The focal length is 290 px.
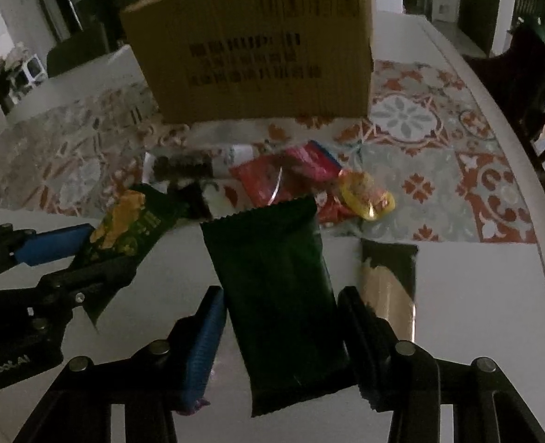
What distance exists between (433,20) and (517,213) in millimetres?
3528

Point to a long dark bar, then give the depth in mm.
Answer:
(185, 169), 248 mm

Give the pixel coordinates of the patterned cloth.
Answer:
(418, 128)

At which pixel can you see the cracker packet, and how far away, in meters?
[129, 230], 0.148 meters

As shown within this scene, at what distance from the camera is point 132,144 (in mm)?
310

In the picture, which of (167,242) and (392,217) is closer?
(392,217)

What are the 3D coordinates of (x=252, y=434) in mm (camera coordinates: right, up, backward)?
(-13, -122, -131)

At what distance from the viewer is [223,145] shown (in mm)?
274

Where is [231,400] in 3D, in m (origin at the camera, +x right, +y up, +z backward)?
(-0.025, -0.105, -0.145)

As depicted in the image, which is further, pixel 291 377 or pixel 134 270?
pixel 134 270

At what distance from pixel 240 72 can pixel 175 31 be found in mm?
75

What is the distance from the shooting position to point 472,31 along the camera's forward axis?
75.57 inches

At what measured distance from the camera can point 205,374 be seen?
0.079 meters

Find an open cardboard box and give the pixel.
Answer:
(259, 44)

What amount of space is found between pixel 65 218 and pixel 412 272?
0.336 metres

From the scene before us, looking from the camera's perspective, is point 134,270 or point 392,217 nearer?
point 134,270

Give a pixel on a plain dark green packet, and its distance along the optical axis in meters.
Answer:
[273,281], 0.112 meters

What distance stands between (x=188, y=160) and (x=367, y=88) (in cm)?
17.5

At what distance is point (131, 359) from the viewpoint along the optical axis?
0.231 feet

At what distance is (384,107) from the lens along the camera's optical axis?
27.1 centimetres

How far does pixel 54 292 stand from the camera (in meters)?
0.090

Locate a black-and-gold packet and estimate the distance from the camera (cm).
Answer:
(388, 281), 15.8 cm

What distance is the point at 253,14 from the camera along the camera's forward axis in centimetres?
18.8
